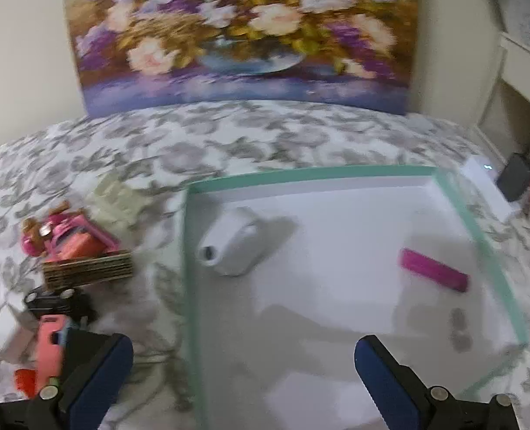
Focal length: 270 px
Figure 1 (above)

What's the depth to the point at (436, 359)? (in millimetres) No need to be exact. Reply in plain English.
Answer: 160 mm.
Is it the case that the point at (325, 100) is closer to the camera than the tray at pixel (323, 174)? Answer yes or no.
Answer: No
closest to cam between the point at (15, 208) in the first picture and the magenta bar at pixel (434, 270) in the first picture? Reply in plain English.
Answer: The magenta bar at pixel (434, 270) in the first picture is in front.
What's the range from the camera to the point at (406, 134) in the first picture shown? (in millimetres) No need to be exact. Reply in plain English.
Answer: Depth: 382 mm.
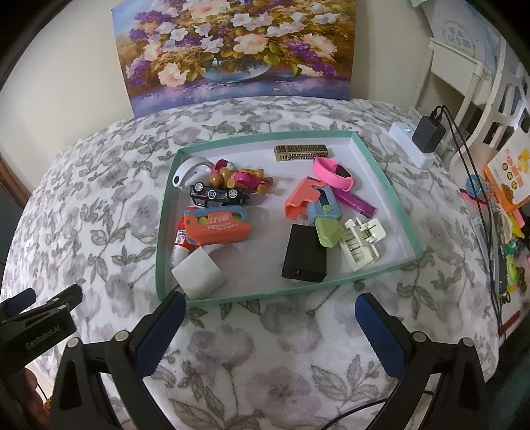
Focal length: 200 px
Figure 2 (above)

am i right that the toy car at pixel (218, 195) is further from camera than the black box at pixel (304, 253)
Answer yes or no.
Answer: Yes
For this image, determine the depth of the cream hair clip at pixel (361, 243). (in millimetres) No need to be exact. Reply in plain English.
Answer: The camera is 185 mm from the cream hair clip at pixel (361, 243).
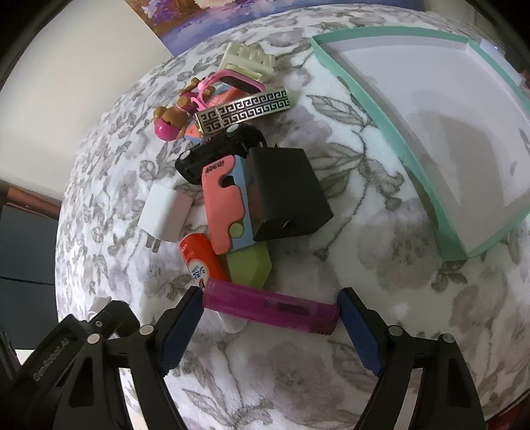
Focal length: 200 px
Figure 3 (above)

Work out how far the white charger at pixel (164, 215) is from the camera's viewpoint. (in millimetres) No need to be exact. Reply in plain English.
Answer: It's roughly 146 mm from the lens.
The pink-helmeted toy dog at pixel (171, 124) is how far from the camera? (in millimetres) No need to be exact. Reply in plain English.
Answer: Close to 168 mm.
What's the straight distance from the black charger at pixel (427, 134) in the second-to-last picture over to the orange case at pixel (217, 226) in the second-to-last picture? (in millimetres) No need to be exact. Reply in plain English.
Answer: Approximately 377 mm.
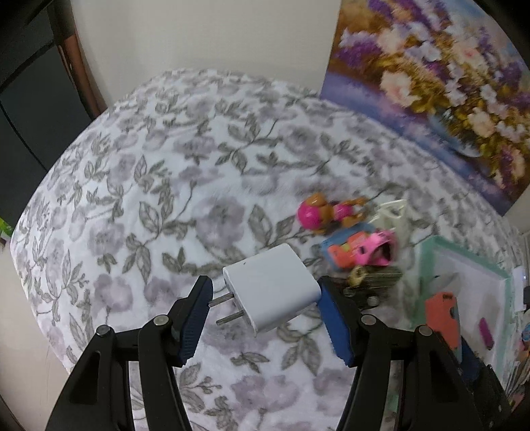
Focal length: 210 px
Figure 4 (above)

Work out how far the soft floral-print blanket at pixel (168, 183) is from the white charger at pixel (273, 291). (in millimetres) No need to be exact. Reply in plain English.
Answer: They're about 224 mm apart.
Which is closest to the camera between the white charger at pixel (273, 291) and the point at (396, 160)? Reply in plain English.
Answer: The white charger at pixel (273, 291), it seems.
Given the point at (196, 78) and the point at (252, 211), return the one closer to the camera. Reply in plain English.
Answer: Should be the point at (252, 211).
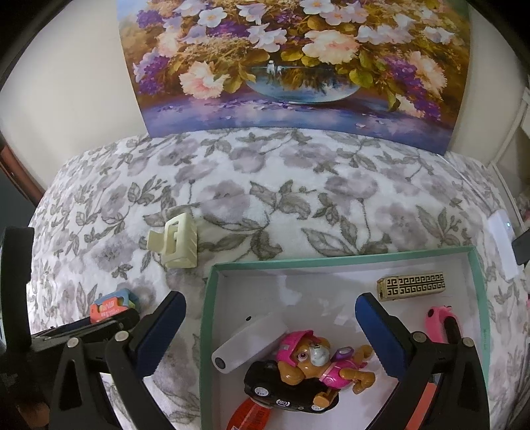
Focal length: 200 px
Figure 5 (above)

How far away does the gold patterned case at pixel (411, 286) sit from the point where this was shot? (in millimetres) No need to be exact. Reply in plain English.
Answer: Depth: 151 mm.
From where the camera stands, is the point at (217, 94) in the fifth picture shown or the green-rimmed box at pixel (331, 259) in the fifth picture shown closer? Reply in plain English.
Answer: Pretty sure it's the green-rimmed box at pixel (331, 259) in the fifth picture shown.
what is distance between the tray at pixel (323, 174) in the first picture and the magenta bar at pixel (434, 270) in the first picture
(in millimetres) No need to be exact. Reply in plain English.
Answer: They're about 139 mm apart.
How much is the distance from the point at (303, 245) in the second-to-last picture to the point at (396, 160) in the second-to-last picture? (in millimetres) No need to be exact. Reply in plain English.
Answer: approx 244 mm
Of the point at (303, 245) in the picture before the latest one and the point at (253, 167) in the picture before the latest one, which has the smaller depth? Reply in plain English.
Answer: The point at (303, 245) in the picture before the latest one is closer to the camera.
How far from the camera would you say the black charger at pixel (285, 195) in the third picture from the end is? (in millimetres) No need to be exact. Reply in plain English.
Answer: The camera is 102 mm from the black charger at pixel (285, 195) in the third picture from the end.
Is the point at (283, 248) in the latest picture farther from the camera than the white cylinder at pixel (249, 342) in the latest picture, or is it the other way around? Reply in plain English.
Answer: The point at (283, 248) in the latest picture is further away.
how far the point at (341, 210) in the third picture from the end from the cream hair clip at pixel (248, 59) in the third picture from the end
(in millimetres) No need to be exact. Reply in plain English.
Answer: I'd say 160 mm.
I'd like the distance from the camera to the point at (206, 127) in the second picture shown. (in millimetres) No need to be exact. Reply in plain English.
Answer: It's roughly 341 mm from the lens.
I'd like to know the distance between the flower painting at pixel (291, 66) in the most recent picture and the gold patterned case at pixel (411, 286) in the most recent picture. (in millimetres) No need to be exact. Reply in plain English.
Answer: Just about 309 mm.
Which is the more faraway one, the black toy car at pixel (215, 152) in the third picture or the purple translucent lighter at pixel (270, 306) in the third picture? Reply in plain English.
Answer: Looks like the black toy car.
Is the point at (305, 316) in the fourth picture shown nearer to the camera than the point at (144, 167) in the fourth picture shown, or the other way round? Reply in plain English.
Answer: The closer one is the point at (305, 316) in the fourth picture shown.
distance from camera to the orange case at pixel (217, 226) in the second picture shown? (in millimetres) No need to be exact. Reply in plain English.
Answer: I'd estimate 204 mm.
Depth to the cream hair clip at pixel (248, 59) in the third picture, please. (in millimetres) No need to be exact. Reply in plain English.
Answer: Its depth is about 137 mm.
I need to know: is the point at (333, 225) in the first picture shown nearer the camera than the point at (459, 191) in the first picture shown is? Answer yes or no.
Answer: Yes
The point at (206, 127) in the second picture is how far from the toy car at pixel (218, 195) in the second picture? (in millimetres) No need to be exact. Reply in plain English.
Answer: Approximately 208 mm.
